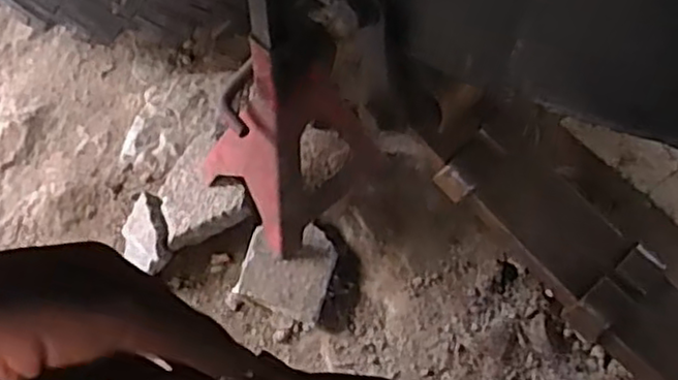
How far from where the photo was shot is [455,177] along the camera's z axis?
0.508m

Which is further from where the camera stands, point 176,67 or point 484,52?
point 176,67

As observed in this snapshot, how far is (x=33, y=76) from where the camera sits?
1.030 metres

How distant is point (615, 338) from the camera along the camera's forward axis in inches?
19.54

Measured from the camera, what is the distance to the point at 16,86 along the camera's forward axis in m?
1.021

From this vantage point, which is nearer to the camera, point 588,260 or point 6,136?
point 588,260

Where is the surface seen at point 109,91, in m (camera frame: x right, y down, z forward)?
(-0.327, -0.140, 1.011)

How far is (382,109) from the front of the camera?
0.476 metres

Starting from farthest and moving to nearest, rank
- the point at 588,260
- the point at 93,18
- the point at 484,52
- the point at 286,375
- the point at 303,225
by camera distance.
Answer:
the point at 93,18 → the point at 303,225 → the point at 588,260 → the point at 484,52 → the point at 286,375

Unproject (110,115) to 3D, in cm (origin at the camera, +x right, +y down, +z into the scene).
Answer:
(-31.7, -10.4, 98.6)

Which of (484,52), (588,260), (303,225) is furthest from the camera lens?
(303,225)

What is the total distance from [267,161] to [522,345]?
32.9cm

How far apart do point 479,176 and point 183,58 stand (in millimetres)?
612

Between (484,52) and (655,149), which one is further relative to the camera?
(655,149)

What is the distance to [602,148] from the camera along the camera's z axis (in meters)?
0.858

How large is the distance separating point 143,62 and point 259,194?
1.210ft

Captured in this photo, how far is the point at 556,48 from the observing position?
14.34 inches

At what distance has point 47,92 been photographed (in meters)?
1.016

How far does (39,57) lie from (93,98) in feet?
0.400

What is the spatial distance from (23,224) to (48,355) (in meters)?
0.793

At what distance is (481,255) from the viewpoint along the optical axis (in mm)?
782

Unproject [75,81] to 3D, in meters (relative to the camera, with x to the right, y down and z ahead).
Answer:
(-0.379, -0.157, 1.026)

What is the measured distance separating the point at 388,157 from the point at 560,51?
47.3cm
